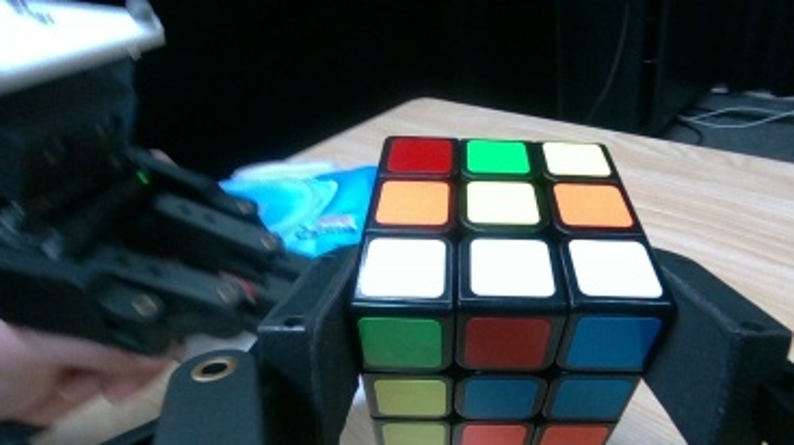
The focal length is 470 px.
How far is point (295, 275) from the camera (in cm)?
16.0
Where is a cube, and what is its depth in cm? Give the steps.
Pixel: (503, 292)
Opposite edges: (354, 291), (671, 304)
Size in pixels = √((671 - 354)² + (304 - 291)²) = 317 px
Actual size ≈ 5.1 cm
Depth = focal length · actual size / size in pixels = 470 · 5.1 / 317 = 7.6 cm
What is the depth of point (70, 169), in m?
0.147
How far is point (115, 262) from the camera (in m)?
0.143
